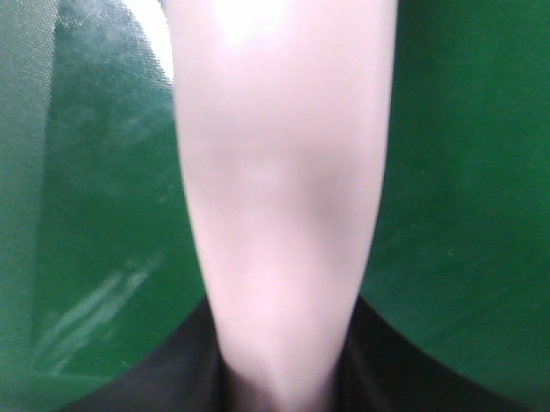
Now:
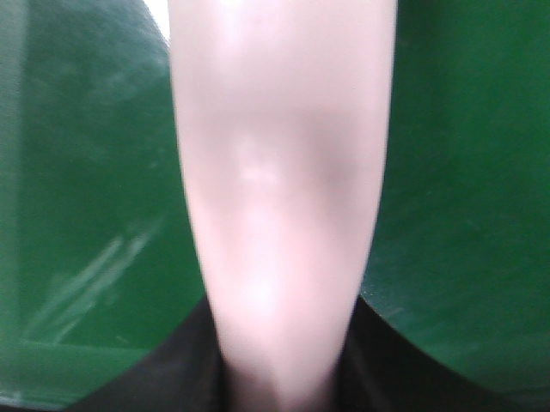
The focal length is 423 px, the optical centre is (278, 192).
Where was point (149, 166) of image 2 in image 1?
[158, 200]
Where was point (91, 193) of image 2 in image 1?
[103, 225]
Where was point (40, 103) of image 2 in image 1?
[62, 144]
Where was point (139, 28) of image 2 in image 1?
[154, 80]
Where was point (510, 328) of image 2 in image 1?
[492, 354]
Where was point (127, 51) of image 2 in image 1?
[142, 99]
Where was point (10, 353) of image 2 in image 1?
[18, 379]
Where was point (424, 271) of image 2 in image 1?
[411, 299]
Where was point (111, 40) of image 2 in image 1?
[128, 90]
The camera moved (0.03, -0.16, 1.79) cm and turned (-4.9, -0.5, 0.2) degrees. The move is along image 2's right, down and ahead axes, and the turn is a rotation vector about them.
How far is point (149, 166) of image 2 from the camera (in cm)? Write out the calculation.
Match in image 1: (158, 200)
Lens distortion: small
With the camera's turn undone = (158, 200) rotated by (4.9, 0.5, -0.2) degrees = (162, 164)
Shift in x = 162 - 149 = 13 px
Pixels from centre = 162 - 278 = -116 px
Depth = (focal length * move right - pixels from centre * move ahead) / shift = (423 * 0.03 - (-116) * 1.79) / 13 = (12.69 - (-207.64)) / 13 = 220.33 / 13 = 16.9 cm
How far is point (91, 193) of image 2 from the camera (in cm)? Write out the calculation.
Match in image 1: (103, 225)
Lens distortion: small
With the camera's turn undone = (103, 225) rotated by (4.9, 0.5, -0.2) degrees = (108, 189)
Shift in x = 108 - 91 = 17 px
Pixels from centre = 108 - 278 = -170 px
Depth = (focal length * move right - pixels from centre * move ahead) / shift = (423 * 0.03 - (-170) * 1.79) / 17 = (12.69 - (-304.3)) / 17 = 316.99 / 17 = 18.6 cm
